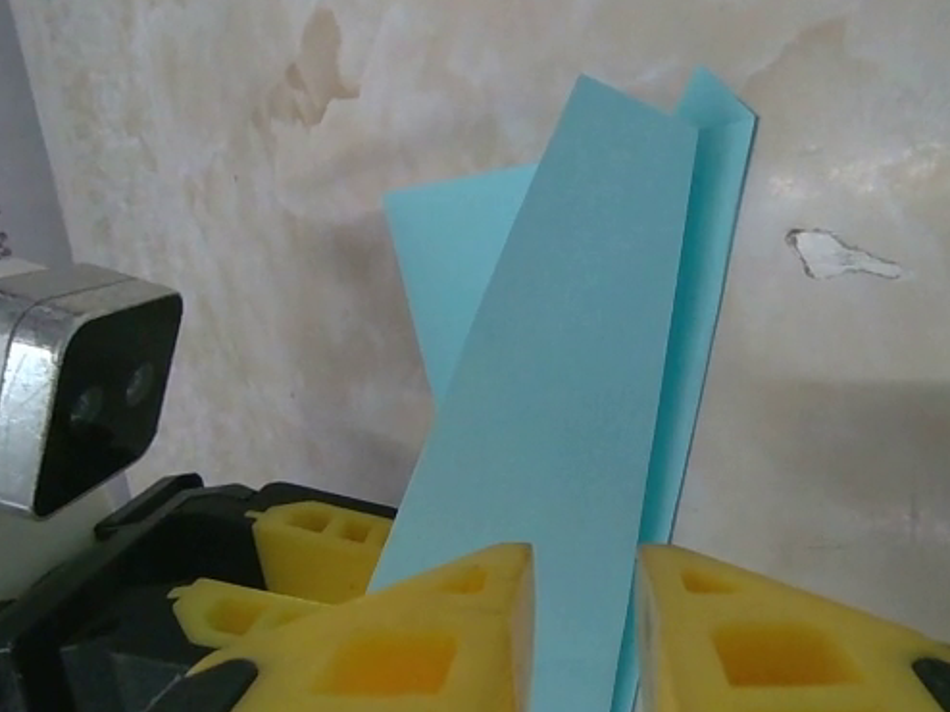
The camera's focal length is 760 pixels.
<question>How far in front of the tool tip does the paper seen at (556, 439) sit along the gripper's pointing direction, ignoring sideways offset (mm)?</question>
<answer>Estimated 27 millimeters.</answer>
